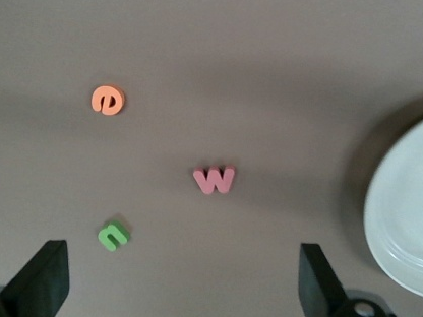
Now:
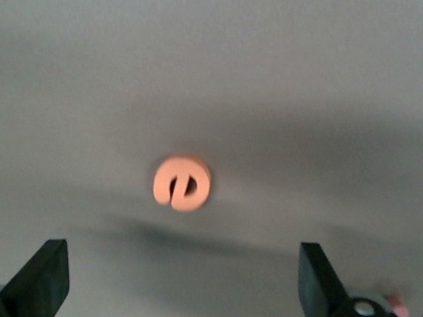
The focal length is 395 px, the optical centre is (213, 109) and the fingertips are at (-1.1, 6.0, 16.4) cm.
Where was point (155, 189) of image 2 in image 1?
[92, 102]
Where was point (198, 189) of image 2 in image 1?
[116, 103]
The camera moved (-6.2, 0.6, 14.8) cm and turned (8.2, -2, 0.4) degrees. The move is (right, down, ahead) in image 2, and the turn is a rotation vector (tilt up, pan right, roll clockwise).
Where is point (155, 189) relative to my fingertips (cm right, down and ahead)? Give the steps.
Same point in image 1: (92, 102)
Lens distortion: small
Without the rotation = (92, 102) rotated by (-8.2, 2, -0.4) degrees = (106, 159)
Parallax in x = 106 − 155 = -49 px
Pixels from centre = 106 − 213 = -107 px
Depth = (focal length × move right − pixels from centre × move ahead) ÷ parallax = (395 × (-6.2) − (-107) × 14.8) ÷ (-49) = (-2449 − (-1583.6)) ÷ (-49) = -865.4 ÷ (-49) = 17.7 cm
Right of the camera = (x − centre x) × depth ÷ focal length = (155 − 213) × 17.7 ÷ 395 = -2.6 cm
Down from the camera = (y − centre y) × depth ÷ focal length = (189 − 109) × 17.7 ÷ 395 = 3.6 cm
From the fingertips = (right, down, depth) − fingertips = (-2.6, 3.6, 17.7) − (-1.1, 6.0, 16.4) = (-1.5, -2.4, 1.3) cm
Is that point where the fingertips would close? no
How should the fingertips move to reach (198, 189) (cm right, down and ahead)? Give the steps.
Same point in image 1: (116, 103)
Lens distortion: small
Without the rotation = (116, 103) rotated by (-8.2, 2, -0.4) degrees = (130, 160)
Parallax in x = 130 − 198 = -68 px
Pixels from centre = 130 − 213 = -83 px
Depth = (focal length × move right − pixels from centre × move ahead) ÷ parallax = (395 × (-6.2) − (-83) × 14.8) ÷ (-68) = (-2449 − (-1228.4)) ÷ (-68) = -1220.6 ÷ (-68) = 17.9 cm
Right of the camera = (x − centre x) × depth ÷ focal length = (198 − 213) × 17.9 ÷ 395 = -0.7 cm
Down from the camera = (y − centre y) × depth ÷ focal length = (189 − 109) × 17.9 ÷ 395 = 3.6 cm
From the fingertips = (right, down, depth) − fingertips = (-0.7, 3.6, 17.9) − (-1.1, 6.0, 16.4) = (0.4, -2.4, 1.5) cm
Is that point where the fingertips would close? no
